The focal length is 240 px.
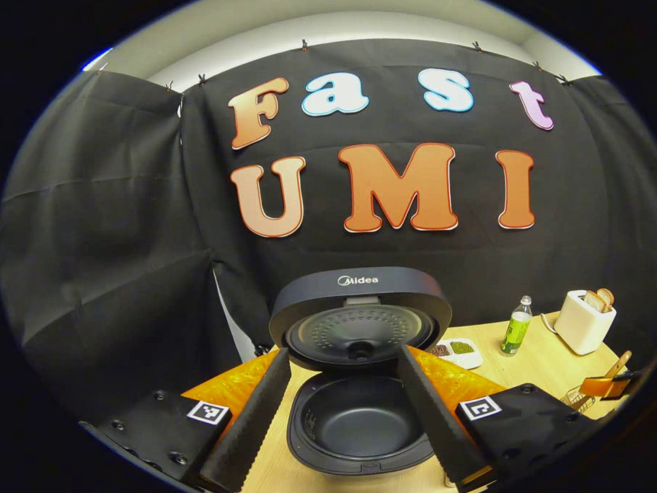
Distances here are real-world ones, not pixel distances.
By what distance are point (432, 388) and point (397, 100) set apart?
0.818 m

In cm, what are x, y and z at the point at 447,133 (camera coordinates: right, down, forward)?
(36.3, -40.2, 56.6)

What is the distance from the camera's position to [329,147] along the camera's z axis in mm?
690

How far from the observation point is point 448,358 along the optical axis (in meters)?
0.512

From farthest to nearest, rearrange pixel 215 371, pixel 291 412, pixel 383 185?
pixel 215 371 → pixel 383 185 → pixel 291 412

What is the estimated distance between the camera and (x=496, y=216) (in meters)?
0.584

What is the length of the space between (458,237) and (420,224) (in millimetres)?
132

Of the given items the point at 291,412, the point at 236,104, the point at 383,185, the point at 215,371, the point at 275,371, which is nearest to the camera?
the point at 275,371

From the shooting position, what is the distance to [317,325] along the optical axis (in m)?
0.274

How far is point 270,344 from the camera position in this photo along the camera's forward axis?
111.9 cm

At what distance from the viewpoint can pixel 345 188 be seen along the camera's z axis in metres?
0.706

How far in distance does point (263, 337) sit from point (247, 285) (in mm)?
354

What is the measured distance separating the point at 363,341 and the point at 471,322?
0.628 metres

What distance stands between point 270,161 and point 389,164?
420mm

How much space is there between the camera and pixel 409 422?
10.79 inches

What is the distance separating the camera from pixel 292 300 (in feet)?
0.727

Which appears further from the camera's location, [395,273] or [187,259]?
[187,259]

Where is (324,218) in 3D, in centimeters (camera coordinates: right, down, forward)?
(-1.5, -10.6, 75.5)

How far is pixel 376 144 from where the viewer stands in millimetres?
637

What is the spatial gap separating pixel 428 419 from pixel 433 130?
0.765 meters

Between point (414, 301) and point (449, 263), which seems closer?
point (414, 301)

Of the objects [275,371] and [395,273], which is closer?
[275,371]

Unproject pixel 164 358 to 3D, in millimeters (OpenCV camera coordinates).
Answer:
(-625, 464, 601)
